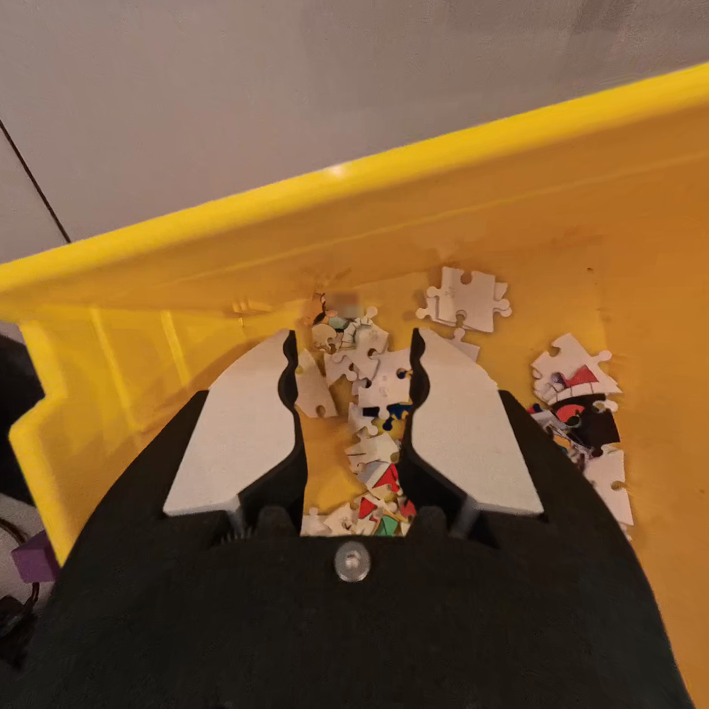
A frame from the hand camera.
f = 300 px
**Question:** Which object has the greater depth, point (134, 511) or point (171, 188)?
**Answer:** point (171, 188)

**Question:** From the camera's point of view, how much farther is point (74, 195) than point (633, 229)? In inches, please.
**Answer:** 1.7 in

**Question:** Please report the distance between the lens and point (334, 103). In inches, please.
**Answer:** 5.7 in

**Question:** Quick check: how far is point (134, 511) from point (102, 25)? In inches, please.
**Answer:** 9.0 in

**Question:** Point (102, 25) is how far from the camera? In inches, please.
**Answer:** 5.8 in

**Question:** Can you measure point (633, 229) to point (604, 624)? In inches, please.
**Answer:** 5.7 in

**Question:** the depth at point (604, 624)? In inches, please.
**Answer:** 1.8 in

